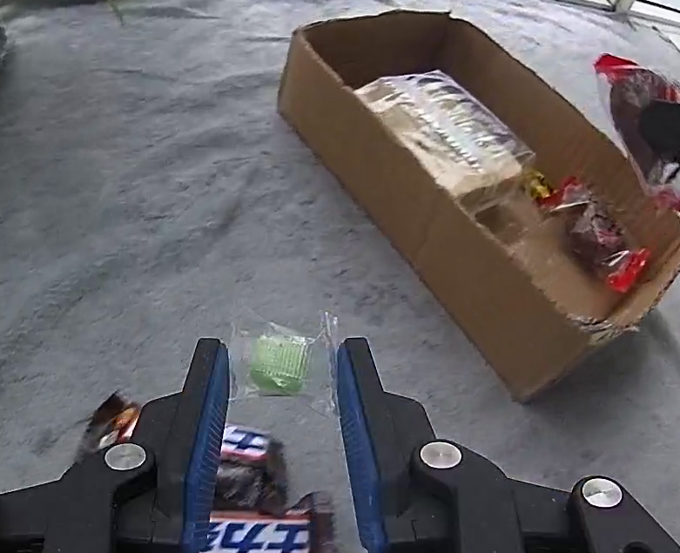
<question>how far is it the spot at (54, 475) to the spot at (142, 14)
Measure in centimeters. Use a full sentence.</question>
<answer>The vector from the spot at (54, 475) to the spot at (142, 14) has a length of 36.2 centimeters.</answer>
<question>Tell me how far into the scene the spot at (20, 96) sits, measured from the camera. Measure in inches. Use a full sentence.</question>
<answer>The distance from the camera to the spot at (20, 96) is 11.5 inches.</answer>
